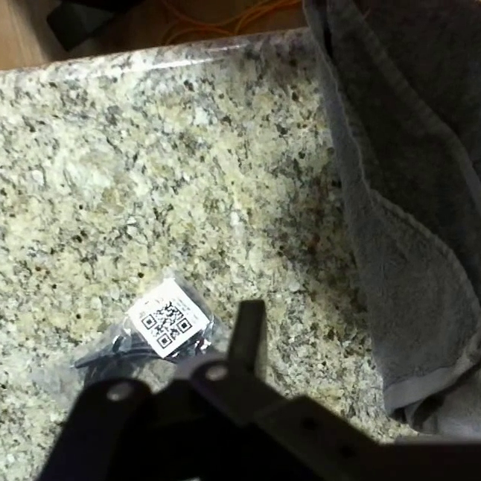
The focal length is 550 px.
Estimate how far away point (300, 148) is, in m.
0.433
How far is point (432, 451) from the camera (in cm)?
9.6
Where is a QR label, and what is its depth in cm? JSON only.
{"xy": [168, 319], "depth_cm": 46.6}
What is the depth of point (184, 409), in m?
0.111
